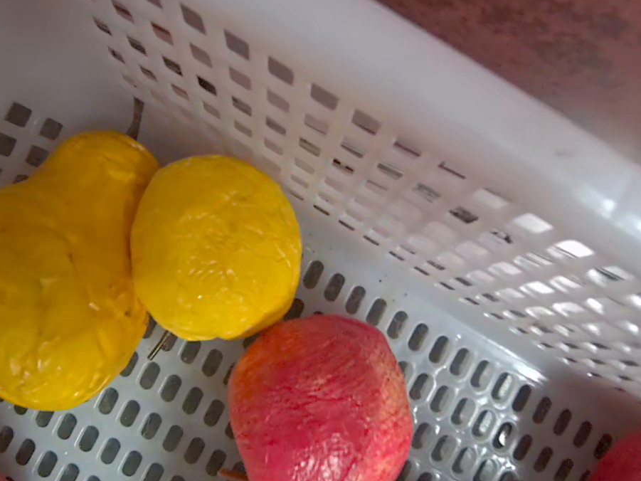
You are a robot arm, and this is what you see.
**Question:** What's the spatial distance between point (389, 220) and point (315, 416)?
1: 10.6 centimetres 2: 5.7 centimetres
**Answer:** 2

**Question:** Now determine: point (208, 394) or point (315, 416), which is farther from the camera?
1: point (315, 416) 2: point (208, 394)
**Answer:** 2

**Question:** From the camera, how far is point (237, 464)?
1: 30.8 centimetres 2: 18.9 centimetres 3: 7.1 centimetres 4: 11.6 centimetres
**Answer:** 2

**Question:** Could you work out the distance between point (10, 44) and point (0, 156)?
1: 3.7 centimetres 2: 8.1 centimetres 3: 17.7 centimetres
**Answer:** 1

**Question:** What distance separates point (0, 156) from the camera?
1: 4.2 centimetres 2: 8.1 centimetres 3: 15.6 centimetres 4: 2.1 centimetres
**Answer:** 3

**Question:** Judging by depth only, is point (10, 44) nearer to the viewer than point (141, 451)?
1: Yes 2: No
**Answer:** 1

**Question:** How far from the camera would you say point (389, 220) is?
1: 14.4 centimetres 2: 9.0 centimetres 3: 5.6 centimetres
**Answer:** 1

